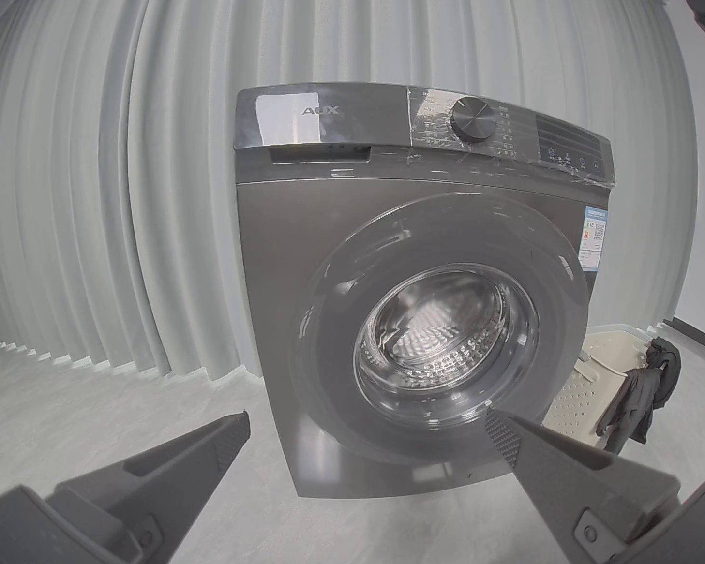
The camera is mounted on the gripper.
The surface at 375,414 closer than 500 mm to the lens? Answer: yep
Could you estimate how far the surface at 200,304 is from the camera (mm)? Answer: about 865 mm
What distance is the surface at 182,94 from the camera at (mm)? Answer: about 629 mm
I need to know: is the surface at 581,395 nearer the camera than the surface at 503,191 is? Answer: nope
